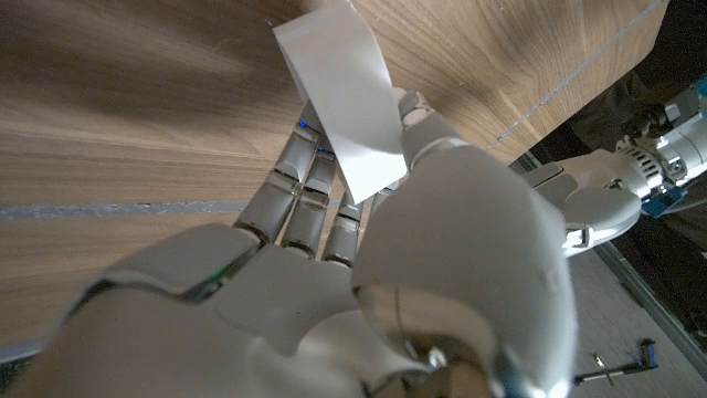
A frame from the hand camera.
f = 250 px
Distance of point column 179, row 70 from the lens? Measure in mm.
157 millimeters
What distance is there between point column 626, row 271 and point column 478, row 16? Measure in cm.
210.4 centimeters
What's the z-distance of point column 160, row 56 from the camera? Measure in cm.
14.7 centimeters
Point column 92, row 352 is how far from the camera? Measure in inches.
1.8 inches
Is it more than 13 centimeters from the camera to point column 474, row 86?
yes
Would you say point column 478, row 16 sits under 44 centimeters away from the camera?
yes
